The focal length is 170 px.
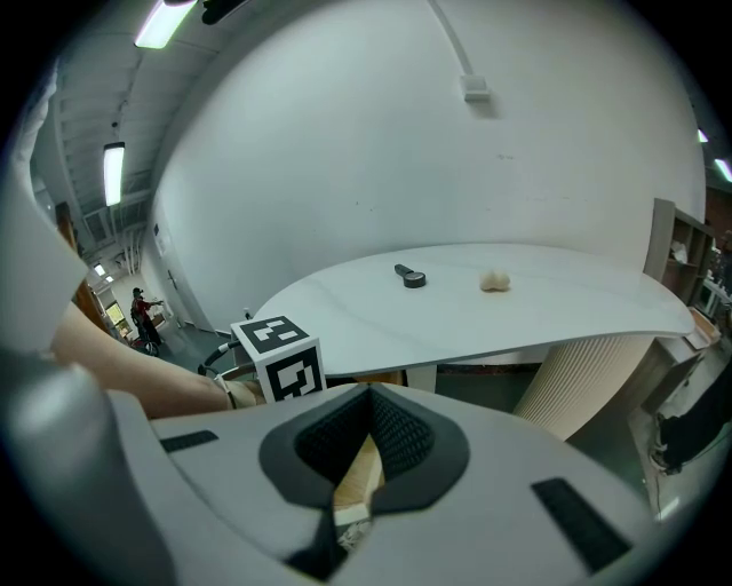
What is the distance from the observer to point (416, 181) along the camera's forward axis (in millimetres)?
564

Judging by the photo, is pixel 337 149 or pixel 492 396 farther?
pixel 492 396

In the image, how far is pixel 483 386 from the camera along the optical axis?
851mm

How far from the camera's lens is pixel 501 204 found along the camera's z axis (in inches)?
19.55

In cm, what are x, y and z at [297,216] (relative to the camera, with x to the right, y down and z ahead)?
(-35.4, -39.9, 78.4)

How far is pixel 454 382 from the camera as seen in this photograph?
3.034ft

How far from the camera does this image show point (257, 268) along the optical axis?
1.056 meters

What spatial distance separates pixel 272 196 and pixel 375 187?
22.06 inches

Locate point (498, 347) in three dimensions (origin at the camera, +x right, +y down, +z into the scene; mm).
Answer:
(156, 61, 176)

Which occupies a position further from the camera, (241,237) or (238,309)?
(238,309)

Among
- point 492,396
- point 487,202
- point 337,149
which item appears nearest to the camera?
point 487,202

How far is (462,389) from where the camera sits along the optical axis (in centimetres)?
87.7

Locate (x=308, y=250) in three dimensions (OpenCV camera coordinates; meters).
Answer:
(-0.316, -0.243, 0.858)

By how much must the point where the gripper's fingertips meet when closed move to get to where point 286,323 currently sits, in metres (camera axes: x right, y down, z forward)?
(-0.080, -0.025, 0.065)

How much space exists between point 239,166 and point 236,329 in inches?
46.23

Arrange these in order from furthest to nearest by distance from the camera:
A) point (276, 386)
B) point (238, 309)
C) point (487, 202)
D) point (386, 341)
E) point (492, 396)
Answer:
point (238, 309) > point (492, 396) > point (487, 202) > point (386, 341) > point (276, 386)

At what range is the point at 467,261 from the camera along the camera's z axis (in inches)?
17.38

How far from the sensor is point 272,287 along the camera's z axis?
1094 mm

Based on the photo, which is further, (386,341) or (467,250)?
(467,250)

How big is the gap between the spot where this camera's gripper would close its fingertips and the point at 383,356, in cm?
11.0

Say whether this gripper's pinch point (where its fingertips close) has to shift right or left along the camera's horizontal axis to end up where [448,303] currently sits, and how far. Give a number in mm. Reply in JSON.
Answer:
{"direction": "right", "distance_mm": 145}

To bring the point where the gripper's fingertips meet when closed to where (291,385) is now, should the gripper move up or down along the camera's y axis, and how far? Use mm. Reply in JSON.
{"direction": "down", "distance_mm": 25}

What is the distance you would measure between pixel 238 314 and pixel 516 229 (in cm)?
212.1

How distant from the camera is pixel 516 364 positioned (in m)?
0.805

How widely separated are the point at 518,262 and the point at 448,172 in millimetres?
401

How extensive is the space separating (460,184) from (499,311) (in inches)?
21.03

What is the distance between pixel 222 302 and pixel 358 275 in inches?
71.24
